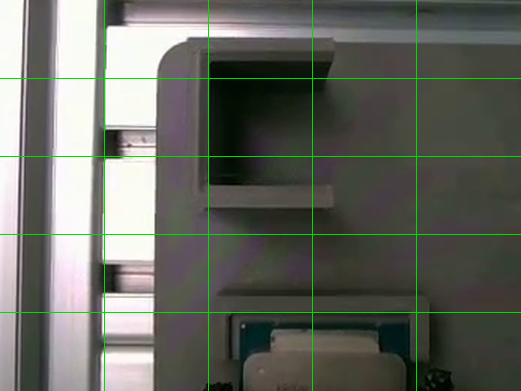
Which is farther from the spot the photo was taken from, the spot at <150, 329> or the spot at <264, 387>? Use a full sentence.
Given the spot at <150, 329> and the spot at <264, 387>, the farther one from the lens is the spot at <150, 329>.
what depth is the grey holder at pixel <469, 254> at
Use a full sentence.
Along the camera's viewing axis, the grey holder at pixel <469, 254> is 169 millimetres out.
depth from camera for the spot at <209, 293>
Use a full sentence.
In this image, the depth of the spot at <209, 293> is roughly 172 millimetres.
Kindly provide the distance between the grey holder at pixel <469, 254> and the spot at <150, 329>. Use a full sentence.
The actual distance between the grey holder at pixel <469, 254> and the spot at <150, 329> is close to 95 millimetres.
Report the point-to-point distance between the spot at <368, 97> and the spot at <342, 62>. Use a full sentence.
A string stretched from the spot at <368, 97> to the spot at <342, 62> would measure 12 millimetres.
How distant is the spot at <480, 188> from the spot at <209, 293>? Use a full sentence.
The spot at <209, 293> and the spot at <480, 188> are 84 millimetres apart.
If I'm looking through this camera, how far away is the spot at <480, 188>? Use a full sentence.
The spot at <480, 188> has a depth from the camera of 169 millimetres.
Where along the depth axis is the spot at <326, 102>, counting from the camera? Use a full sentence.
From where the picture was taken, the spot at <326, 102> is about 171 millimetres away.
